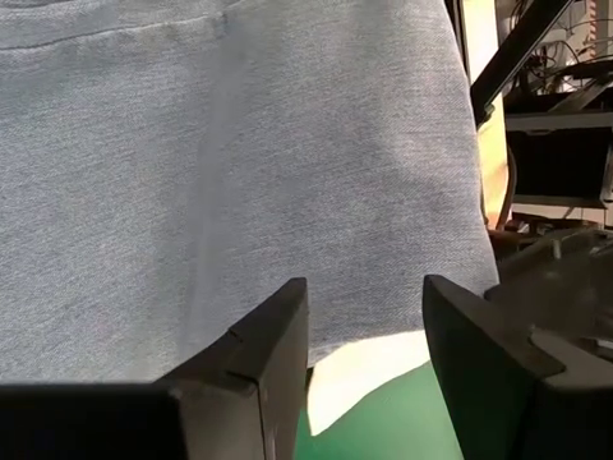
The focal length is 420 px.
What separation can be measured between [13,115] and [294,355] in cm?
16.1

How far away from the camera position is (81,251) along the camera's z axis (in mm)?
195

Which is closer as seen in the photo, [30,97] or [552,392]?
[552,392]

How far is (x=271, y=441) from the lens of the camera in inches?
2.82

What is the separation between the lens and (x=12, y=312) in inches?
7.08

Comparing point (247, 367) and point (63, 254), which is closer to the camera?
point (247, 367)

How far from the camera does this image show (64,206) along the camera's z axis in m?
0.189

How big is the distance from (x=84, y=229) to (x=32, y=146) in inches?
1.62

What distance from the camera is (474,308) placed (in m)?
0.080

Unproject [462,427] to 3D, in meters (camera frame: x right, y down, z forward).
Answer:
(0.031, 0.039, 0.080)

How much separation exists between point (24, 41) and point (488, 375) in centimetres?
20.2

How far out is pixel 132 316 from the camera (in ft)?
0.689

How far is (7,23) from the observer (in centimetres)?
16.4

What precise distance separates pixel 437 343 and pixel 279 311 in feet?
0.123

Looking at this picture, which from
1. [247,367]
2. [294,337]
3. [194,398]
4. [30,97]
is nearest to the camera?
[194,398]

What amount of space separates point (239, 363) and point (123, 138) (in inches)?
6.65

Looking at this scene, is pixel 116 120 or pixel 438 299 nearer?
pixel 438 299

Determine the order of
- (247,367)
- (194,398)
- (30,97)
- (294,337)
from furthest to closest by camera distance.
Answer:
(30,97) → (294,337) → (247,367) → (194,398)

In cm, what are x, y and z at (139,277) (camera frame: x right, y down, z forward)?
(-8.4, 2.4, 21.0)

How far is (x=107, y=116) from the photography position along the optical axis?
19.4 cm

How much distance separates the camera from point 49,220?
0.186m

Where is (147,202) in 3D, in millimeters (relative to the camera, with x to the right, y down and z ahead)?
(-79, -14, 208)

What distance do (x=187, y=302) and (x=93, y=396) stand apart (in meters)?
0.188
